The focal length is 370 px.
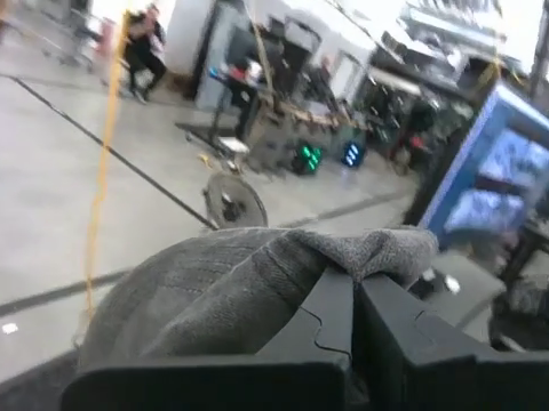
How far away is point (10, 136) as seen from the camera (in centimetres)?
338.1

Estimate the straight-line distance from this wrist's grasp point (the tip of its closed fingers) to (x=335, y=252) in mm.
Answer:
13

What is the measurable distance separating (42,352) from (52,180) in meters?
1.697

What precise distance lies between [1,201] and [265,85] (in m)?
3.469

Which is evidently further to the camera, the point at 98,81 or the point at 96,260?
the point at 98,81

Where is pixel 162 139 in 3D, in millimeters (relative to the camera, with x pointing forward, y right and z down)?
(4786, -1374, -818)

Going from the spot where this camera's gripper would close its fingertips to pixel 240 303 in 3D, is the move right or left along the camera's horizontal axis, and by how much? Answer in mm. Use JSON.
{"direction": "left", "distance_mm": 31}

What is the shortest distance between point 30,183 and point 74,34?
3.932 meters

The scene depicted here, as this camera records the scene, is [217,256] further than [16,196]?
No

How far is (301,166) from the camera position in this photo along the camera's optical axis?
560.5 cm

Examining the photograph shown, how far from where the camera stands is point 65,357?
938 mm

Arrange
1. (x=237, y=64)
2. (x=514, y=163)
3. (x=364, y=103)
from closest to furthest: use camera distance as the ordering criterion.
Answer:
(x=514, y=163) → (x=237, y=64) → (x=364, y=103)

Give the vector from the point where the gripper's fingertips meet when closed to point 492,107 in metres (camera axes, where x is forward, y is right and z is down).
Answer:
(0.632, 0.439, -0.228)

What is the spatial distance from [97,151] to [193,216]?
1.272 metres

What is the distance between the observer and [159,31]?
17.400 feet

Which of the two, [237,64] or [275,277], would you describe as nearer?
[275,277]

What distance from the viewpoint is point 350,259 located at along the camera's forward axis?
9.6 centimetres

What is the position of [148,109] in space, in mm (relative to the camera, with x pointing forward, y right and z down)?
(5619, -1825, -1409)

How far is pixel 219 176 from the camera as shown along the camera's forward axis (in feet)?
9.365

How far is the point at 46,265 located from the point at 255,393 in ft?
8.009

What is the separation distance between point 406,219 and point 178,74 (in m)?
5.491

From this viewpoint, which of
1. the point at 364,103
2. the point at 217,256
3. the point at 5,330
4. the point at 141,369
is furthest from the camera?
the point at 364,103

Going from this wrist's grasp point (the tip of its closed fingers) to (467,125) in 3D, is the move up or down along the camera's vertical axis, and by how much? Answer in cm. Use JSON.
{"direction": "up", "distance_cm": 19.4}

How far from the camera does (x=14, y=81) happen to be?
4737 millimetres

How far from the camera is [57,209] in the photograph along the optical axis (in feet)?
8.720

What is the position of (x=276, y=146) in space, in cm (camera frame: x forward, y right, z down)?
(539.4, 3.8, -84.8)

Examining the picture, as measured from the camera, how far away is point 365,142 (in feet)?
19.588
